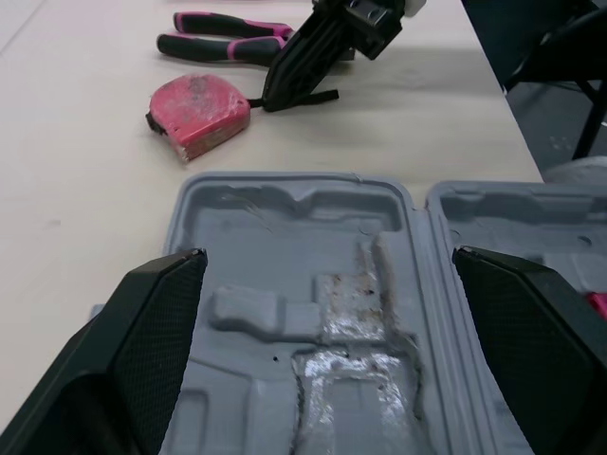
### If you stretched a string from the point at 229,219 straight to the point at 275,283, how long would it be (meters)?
0.047 meters

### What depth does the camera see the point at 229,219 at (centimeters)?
Roughly 20.4 centimeters from the viewpoint.

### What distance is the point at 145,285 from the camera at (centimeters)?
Somewhere near 7.1 centimeters.

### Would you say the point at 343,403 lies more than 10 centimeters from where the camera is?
Yes.

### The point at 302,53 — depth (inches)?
I'd say 9.6 inches.

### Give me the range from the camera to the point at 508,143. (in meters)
It's about 0.248 meters away.

